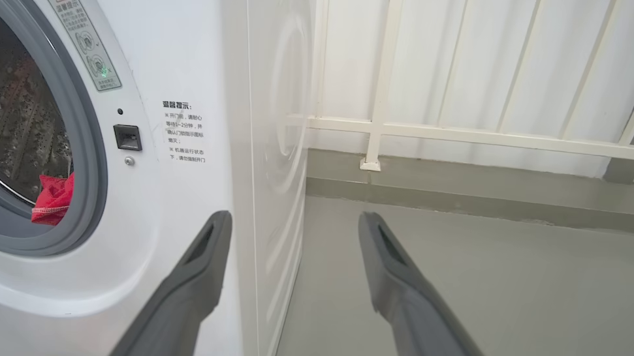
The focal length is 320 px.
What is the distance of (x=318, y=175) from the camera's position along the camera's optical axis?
119.2 cm

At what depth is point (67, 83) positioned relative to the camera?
9.78 inches

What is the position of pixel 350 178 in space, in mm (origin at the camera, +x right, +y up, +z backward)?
(121, -2, -1192)

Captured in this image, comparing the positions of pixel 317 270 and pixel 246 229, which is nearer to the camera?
pixel 246 229

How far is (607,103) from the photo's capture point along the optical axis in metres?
1.197

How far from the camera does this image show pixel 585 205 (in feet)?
3.613

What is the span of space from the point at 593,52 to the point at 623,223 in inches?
21.67

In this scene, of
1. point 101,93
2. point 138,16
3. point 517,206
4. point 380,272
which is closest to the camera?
point 380,272

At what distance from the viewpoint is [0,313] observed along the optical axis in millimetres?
384

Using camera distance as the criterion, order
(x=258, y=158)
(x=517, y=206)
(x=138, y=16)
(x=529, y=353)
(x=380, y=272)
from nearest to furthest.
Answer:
1. (x=380, y=272)
2. (x=138, y=16)
3. (x=258, y=158)
4. (x=529, y=353)
5. (x=517, y=206)

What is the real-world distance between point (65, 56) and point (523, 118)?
1.339 meters

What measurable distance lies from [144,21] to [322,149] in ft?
3.865

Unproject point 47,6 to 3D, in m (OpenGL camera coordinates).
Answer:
(-0.206, 0.133, -0.225)

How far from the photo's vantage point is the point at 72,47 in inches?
9.34

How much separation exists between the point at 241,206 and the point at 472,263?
82.9 centimetres

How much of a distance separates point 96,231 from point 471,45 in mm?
1209

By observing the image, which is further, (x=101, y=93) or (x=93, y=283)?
(x=93, y=283)

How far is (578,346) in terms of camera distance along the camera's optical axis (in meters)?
0.683

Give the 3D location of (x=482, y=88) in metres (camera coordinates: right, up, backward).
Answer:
(0.570, 0.310, -1.173)

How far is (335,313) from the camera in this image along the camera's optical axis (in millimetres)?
712

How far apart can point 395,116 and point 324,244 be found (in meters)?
0.604

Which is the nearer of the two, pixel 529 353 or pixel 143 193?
pixel 143 193

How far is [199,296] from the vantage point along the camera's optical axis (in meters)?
0.073
